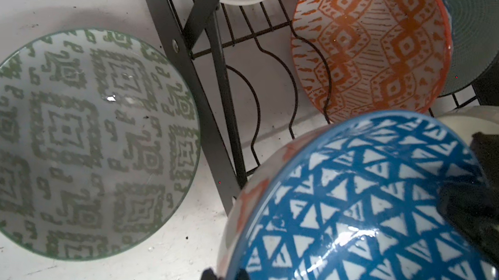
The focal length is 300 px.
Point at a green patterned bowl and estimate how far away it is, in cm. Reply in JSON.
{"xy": [83, 145], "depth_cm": 20.3}
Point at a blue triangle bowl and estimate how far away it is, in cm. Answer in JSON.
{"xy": [365, 256], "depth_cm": 14.3}
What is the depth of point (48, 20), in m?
0.219
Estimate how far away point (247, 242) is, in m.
0.079
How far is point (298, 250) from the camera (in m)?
0.142
